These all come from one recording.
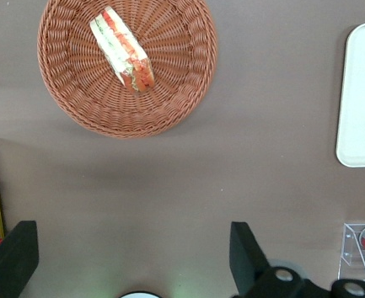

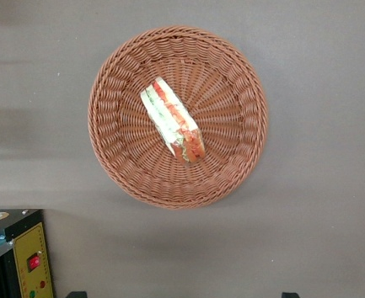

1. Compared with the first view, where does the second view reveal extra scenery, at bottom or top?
top
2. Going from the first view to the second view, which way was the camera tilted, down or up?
up
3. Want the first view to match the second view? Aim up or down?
up
